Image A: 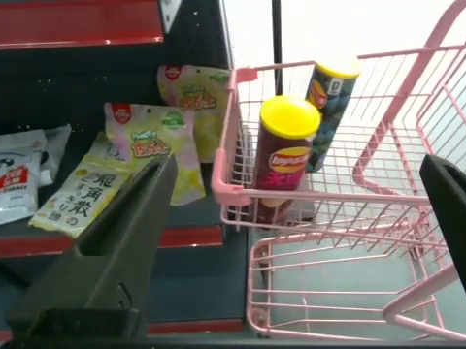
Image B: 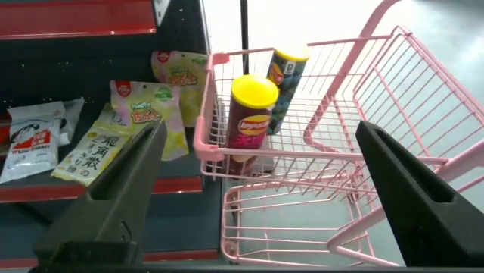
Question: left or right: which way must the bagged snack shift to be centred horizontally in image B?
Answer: right

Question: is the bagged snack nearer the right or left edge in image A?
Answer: left

